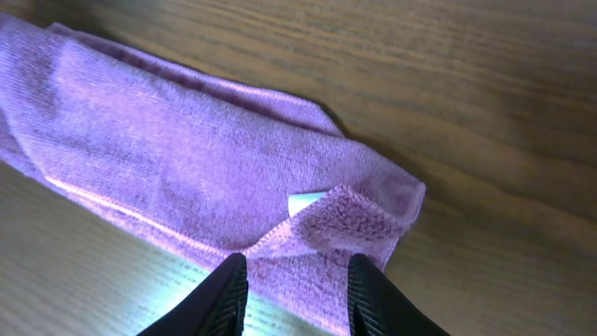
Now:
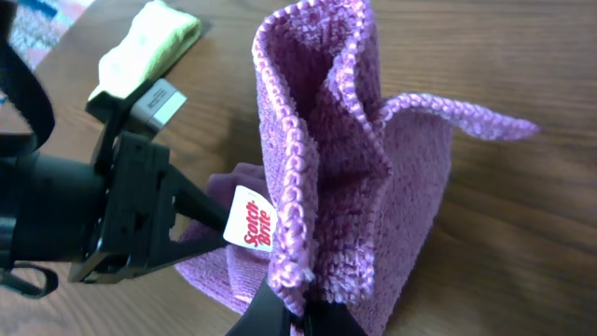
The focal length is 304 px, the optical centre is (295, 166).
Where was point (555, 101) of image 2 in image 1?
[389, 17]
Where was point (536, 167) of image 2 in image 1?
[360, 86]
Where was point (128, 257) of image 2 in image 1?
moved
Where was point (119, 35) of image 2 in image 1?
out of view
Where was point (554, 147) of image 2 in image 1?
[378, 66]
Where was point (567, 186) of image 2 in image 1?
[380, 105]
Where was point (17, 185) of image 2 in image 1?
out of view
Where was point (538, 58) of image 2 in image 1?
out of view
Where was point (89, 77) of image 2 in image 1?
out of view
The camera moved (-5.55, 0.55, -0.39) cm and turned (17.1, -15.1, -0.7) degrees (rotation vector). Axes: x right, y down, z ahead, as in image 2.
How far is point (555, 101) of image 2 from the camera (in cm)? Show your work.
Match in image 1: (389, 17)
Lens distortion: small
Corrected for the turn = (389, 17) rotated by (-17.1, 15.1, 0.7) degrees = (474, 109)
Parallax in x = 474 - 555 = -81 px
Pixels from centre = 474 - 295 = 179 px
Depth = (focal length × move right - pixels from centre × move ahead) / parallax = (304 × (-5.55) - 179 × (-0.39)) / (-81) = (-1687.2 - (-69.81)) / (-81) = -1617.39 / (-81) = 20.0 cm
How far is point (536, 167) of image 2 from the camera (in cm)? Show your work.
Match in image 1: (360, 86)
Lens distortion: small
Corrected for the turn = (360, 86) rotated by (-17.1, 15.1, 0.7) degrees = (448, 177)
Parallax in x = 448 - 536 = -88 px
Pixels from centre = 448 - 295 = 153 px
Depth = (focal length × move right - pixels from centre × move ahead) / parallax = (304 × (-5.55) - 153 × (-0.39)) / (-88) = (-1687.2 - (-59.67)) / (-88) = -1627.53 / (-88) = 18.5 cm
